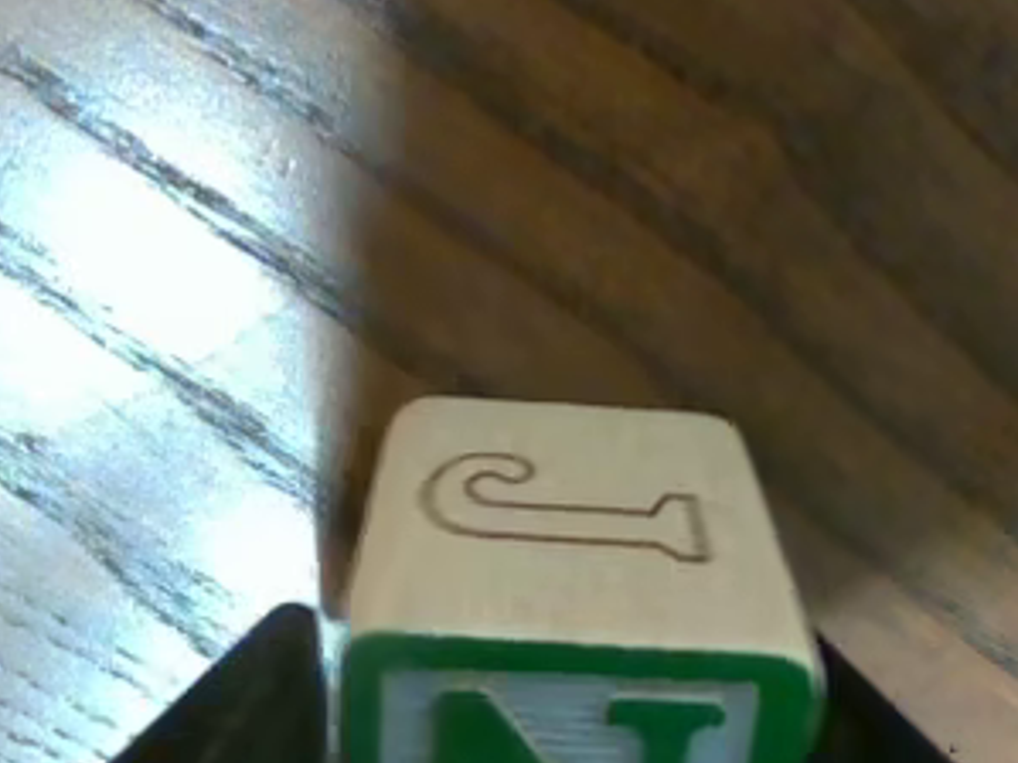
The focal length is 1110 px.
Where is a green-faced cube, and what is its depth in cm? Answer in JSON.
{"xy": [577, 672], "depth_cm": 6.7}
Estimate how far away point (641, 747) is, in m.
0.069
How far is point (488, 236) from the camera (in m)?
0.088
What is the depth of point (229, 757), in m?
0.070
